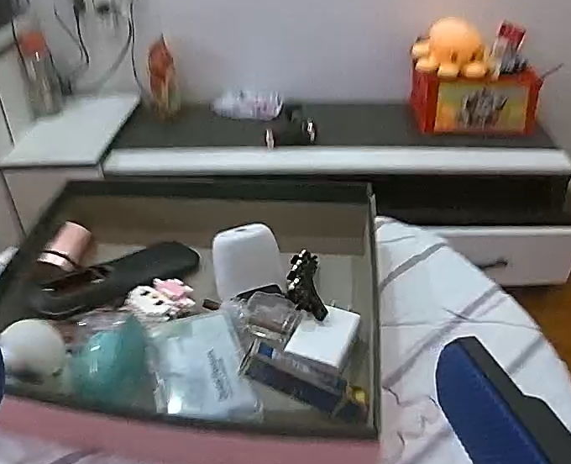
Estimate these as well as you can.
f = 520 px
Farther one, point (313,6) or point (47,454)?
Point (313,6).

Who is nearer to the camera, point (97,49) or point (64,400)?
Point (64,400).

Quick one: point (347,108) or point (209,261), which is farther out from the camera?
Point (347,108).

